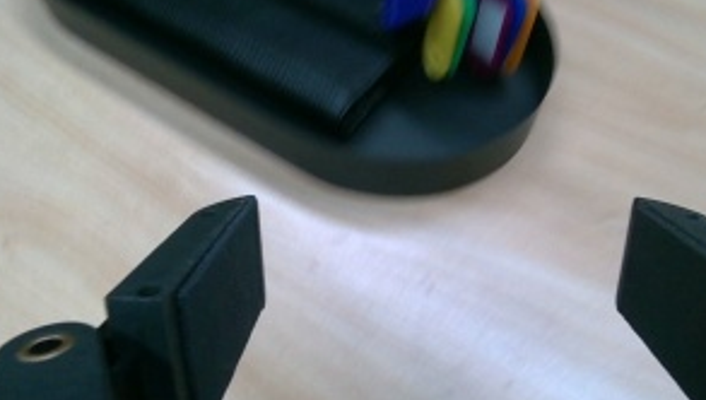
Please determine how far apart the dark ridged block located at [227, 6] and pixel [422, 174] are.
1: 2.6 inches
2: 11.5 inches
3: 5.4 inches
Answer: 3: 5.4 inches
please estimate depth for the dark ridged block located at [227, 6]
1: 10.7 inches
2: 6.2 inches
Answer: 1: 10.7 inches
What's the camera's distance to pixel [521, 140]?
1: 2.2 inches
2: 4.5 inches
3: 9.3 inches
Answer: 3: 9.3 inches
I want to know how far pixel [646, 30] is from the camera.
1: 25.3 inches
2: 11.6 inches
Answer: 2: 11.6 inches
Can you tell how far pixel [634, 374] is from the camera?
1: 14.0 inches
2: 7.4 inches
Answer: 2: 7.4 inches
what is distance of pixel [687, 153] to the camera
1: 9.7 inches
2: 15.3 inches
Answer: 1: 9.7 inches
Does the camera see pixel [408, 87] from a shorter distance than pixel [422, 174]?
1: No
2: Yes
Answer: 1: No
